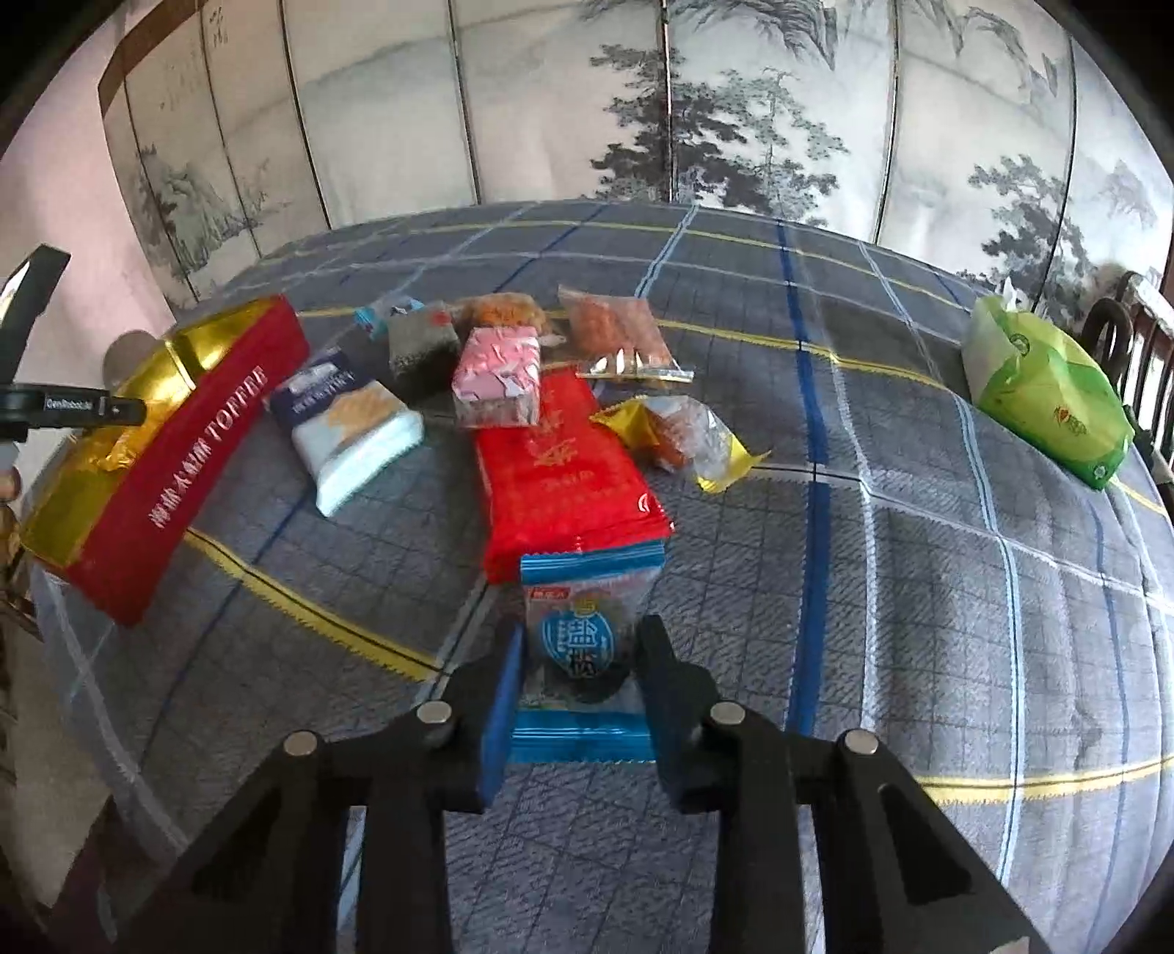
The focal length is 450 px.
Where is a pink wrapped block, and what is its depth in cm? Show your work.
Location: (496, 375)
Endpoints: (453, 377), (539, 377)
Apparent size = 539 − 453 = 86 px
Real size ≈ 3.3 cm
Distance from the camera = focal length × real size / apparent size = 450 × 3.3 / 86 = 17.3 cm
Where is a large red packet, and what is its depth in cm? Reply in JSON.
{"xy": [558, 470], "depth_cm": 15.6}
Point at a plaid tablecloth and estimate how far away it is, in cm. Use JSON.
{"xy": [918, 588], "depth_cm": 12.6}
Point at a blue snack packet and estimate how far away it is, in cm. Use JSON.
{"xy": [584, 632], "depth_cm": 11.1}
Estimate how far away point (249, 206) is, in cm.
98.7
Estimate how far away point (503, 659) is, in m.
0.093
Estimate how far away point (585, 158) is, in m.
0.778
